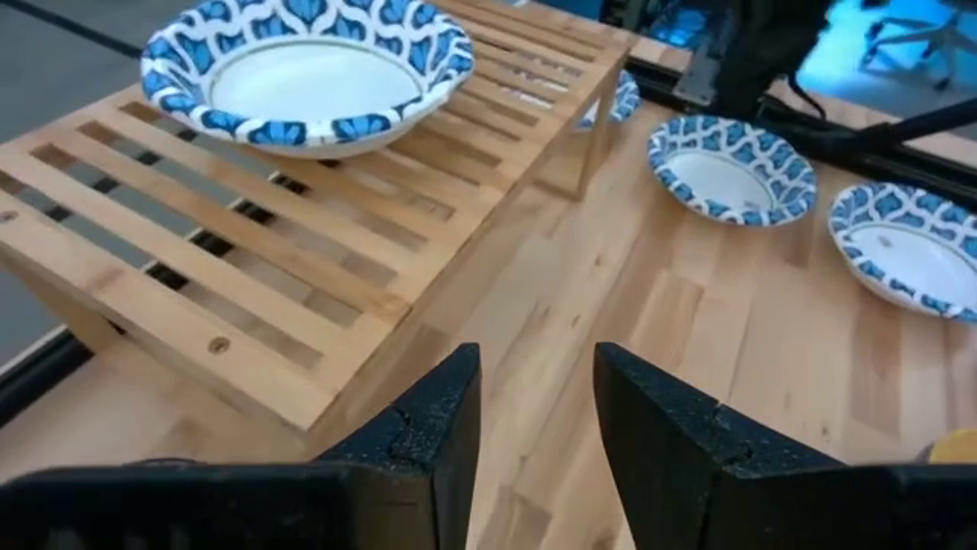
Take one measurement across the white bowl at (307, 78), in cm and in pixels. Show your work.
Physical size ≈ 17.2 cm
Opposite edges: (142, 79), (464, 79)
Apparent size = 464 - 142 = 322 px
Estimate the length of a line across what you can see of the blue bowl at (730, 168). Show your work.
Physical size ≈ 19.5 cm
Opposite edges: (648, 155), (816, 188)
Apparent size = √((816 - 648)² + (188 - 155)²) = 171 px
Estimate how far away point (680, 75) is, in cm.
77.8
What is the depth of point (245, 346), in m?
0.21
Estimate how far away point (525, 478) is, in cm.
36.1
